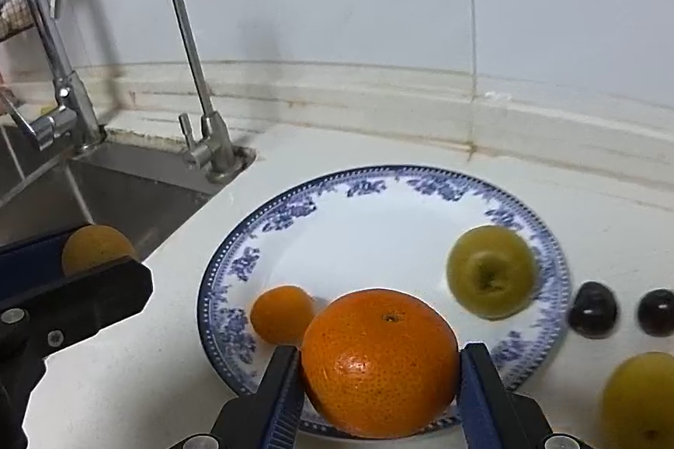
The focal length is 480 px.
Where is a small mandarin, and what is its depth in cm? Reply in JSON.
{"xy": [282, 312], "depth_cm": 24.7}
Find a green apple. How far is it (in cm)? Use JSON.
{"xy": [488, 270], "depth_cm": 23.8}
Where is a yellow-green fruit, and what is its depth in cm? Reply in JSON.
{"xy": [651, 405], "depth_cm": 16.4}
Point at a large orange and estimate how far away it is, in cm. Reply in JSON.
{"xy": [380, 360], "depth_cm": 10.8}
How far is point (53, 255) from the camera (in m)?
0.14
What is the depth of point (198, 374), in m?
0.25
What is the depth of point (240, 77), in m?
0.48
